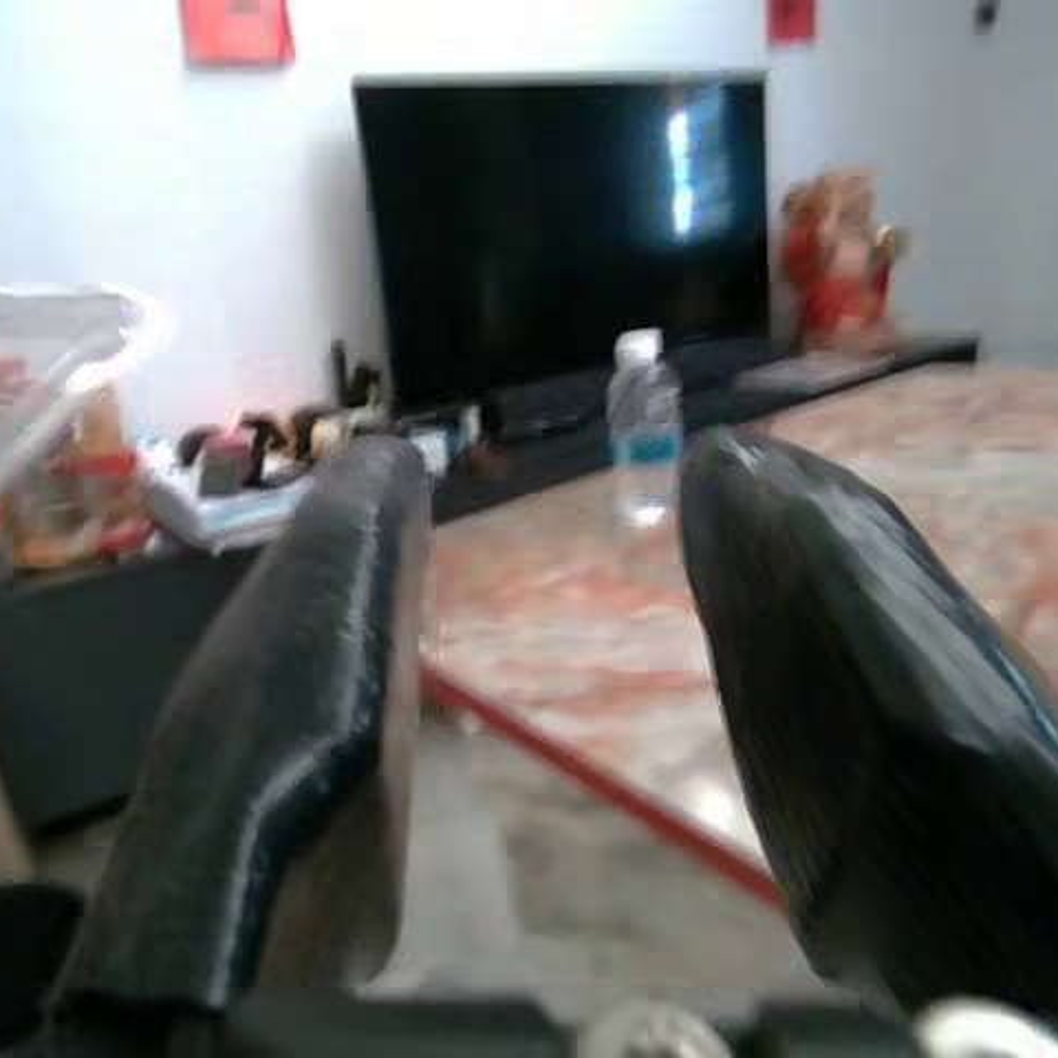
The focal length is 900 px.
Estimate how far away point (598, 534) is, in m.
0.68
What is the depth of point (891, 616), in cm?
6.2
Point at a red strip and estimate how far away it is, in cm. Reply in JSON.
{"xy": [673, 827], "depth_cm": 38.6}
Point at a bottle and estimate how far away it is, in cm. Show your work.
Pixel: (644, 395)
Edge pixels: (609, 431), (679, 426)
Size in the image = √((679 - 609)² + (431 - 426)²) = 70 px
True size ≈ 6.1 cm
Distance = focal length × true size / size in the image = 900 × 6.1 / 70 = 78.4 cm
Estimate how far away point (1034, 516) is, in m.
0.60
